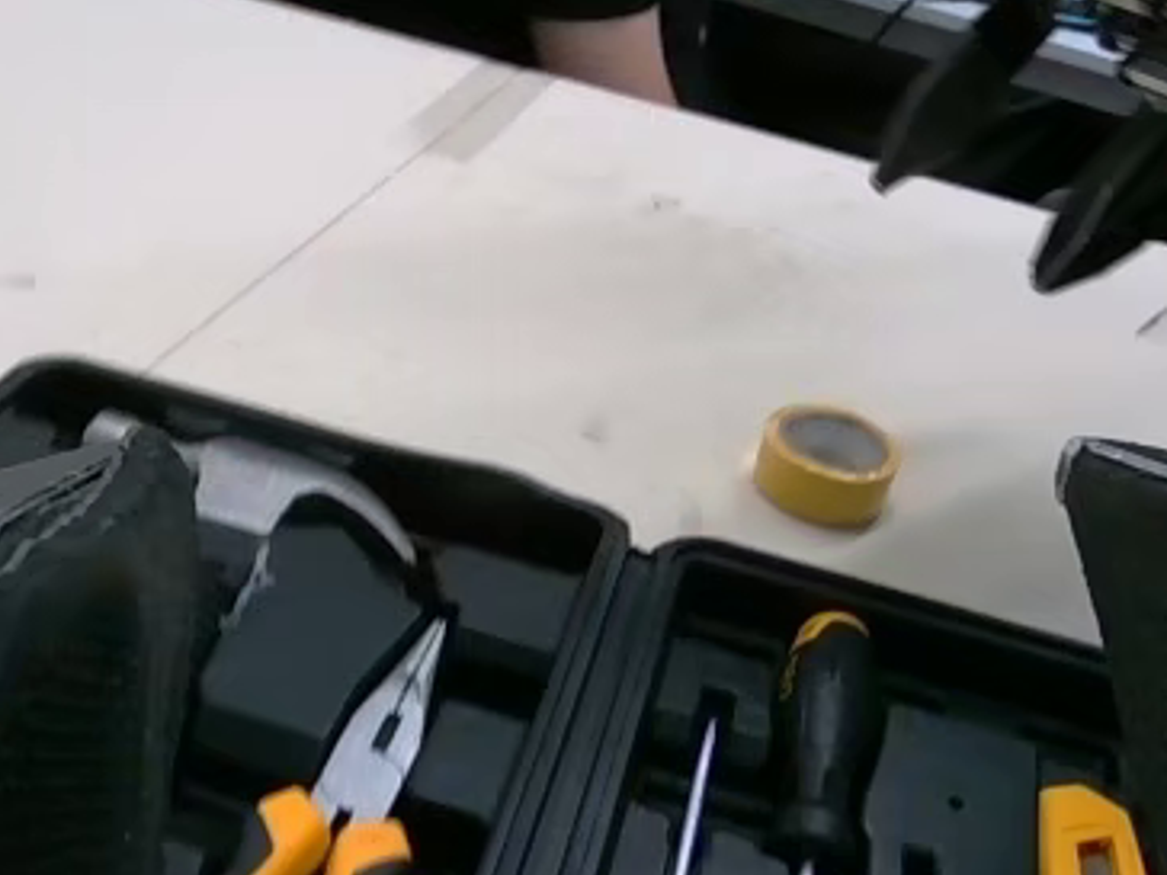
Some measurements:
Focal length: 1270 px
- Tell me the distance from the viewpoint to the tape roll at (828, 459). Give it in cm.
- About 42.9 cm
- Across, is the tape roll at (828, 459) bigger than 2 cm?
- Yes
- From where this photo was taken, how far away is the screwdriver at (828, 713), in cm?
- About 30.0 cm
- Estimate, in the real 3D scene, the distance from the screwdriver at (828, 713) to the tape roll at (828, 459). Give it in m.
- About 0.150 m
